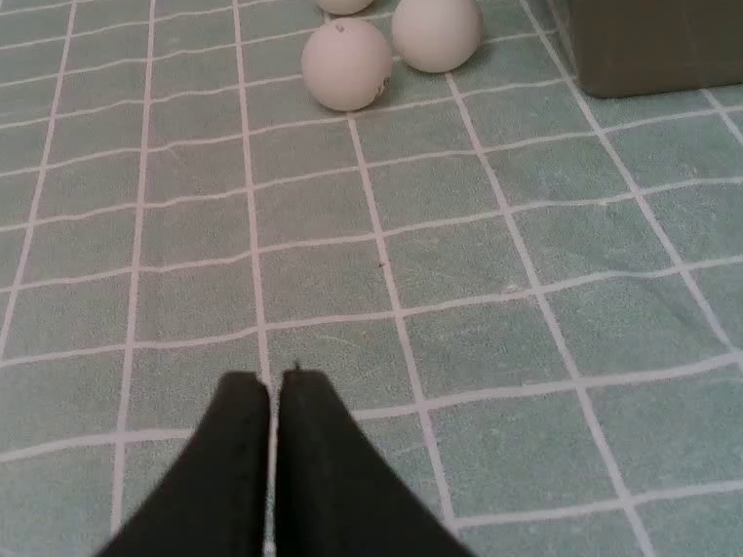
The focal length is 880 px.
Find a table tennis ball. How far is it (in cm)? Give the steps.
Position in the image: (438, 21)
Opposite edges: (398, 49), (476, 3)
Apparent size = √((476 - 398)² + (49 - 3)²) = 91 px
Physical size ≈ 3.9 cm
Depth = focal length · physical size / apparent size = 880 · 3.9 / 91 = 37.7 cm
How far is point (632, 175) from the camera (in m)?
0.33
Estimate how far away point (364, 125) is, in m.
0.38
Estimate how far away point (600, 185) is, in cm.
32.9
